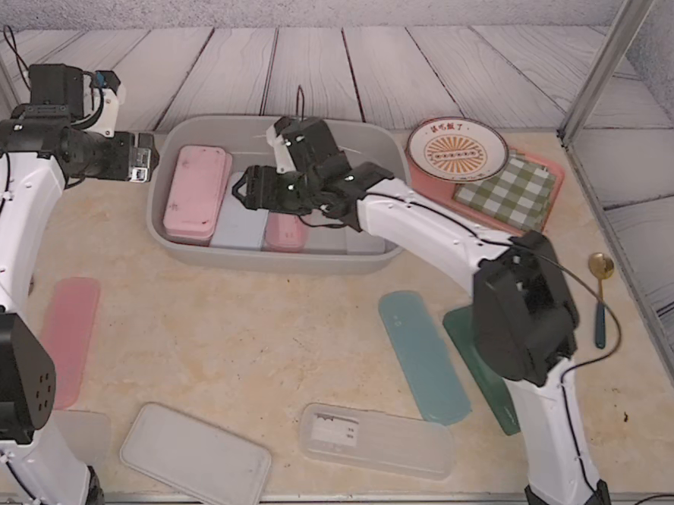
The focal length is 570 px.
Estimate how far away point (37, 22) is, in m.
1.064
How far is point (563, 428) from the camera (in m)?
0.597
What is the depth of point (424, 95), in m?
1.207
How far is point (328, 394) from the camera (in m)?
0.875
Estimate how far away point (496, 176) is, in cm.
111.6
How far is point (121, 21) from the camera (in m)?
1.067
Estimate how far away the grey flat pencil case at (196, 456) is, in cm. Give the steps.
Edges: (128, 428), (265, 485)
Actual span ≈ 20.9 cm
Span in pixels = √((265 - 128)² + (485 - 428)²) = 148 px
Depth = focal length × actual span / span in pixels = 570 × 20.9 / 148 = 80.5 cm
